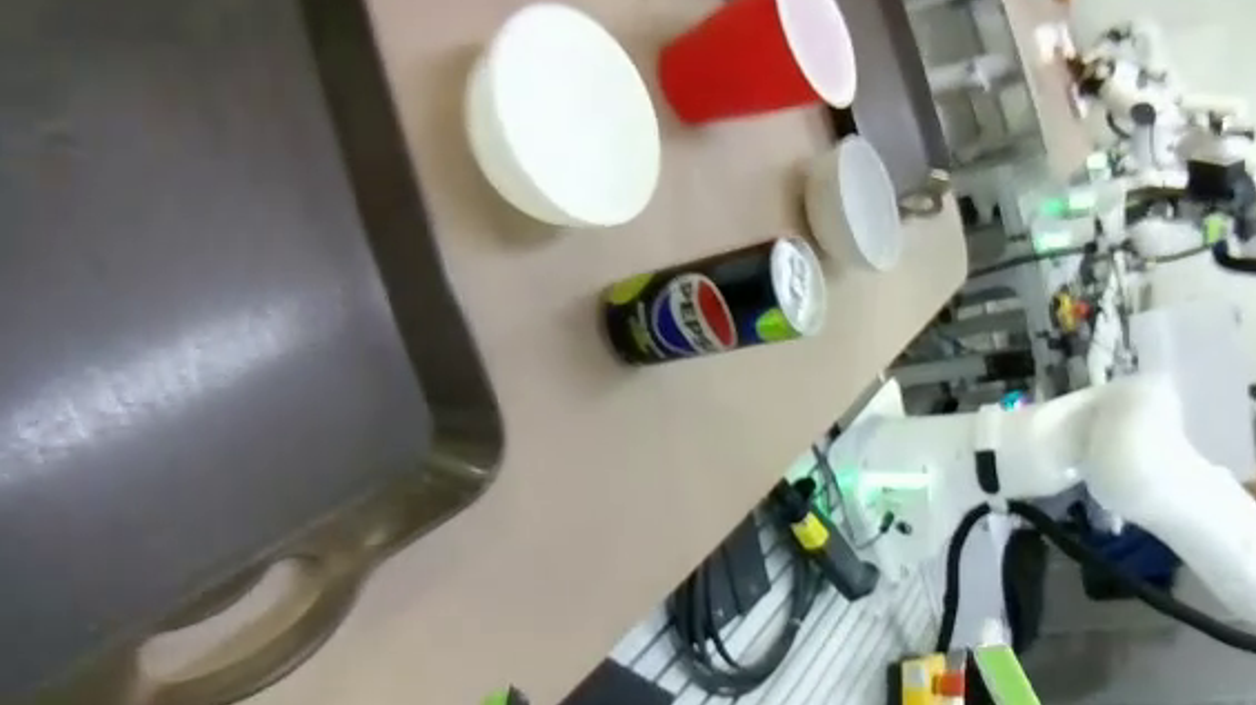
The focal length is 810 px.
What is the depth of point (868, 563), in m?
0.90
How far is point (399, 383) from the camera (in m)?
0.33
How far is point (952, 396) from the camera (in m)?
2.67
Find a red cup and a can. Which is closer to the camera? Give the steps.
Red cup: pixel (779, 50), depth ≈ 45.1 cm
Can: pixel (759, 294), depth ≈ 38.2 cm
Comparison: 38.2 < 45.1
Answer: can
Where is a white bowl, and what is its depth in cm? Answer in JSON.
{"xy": [561, 116], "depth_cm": 36.1}
